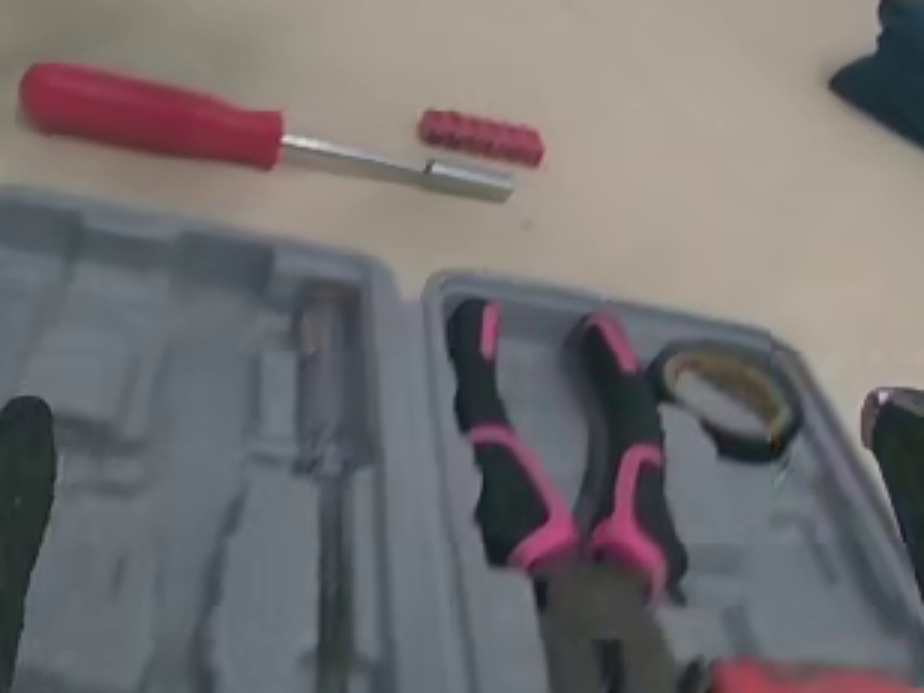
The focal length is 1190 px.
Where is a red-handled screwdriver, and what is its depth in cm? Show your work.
Position in the image: (76, 100)
Opposite edges: (23, 91), (512, 185)
Apparent size = sqrt((512 - 23)^2 + (185 - 91)^2) = 498 px
Actual size ≈ 17.1 cm
Distance = focal length * actual size / apparent size = 1190 * 17.1 / 498 = 40.9 cm
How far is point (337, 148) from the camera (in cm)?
41.8
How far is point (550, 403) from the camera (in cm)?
31.5
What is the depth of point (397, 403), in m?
0.288
